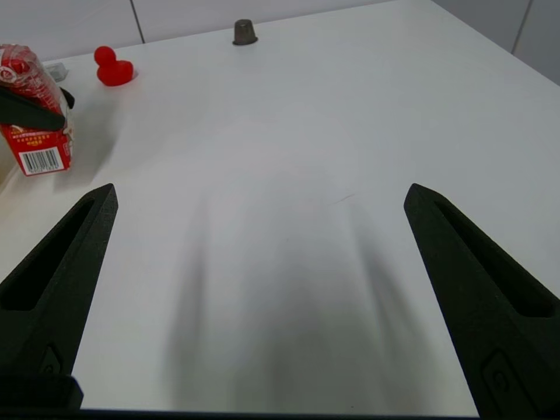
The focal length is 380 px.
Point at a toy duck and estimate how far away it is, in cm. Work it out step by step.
Pixel: (112, 67)
Endpoints: (111, 47), (118, 85)
Size in pixels = √((118 - 111)² + (85 - 47)²) = 39 px
Physical size ≈ 4.9 cm
Distance from the camera = focal length × physical size / size in pixels = 380 × 4.9 / 39 = 47.7 cm
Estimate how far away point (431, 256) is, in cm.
11.4
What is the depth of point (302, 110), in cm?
37.9
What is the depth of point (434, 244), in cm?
11.3
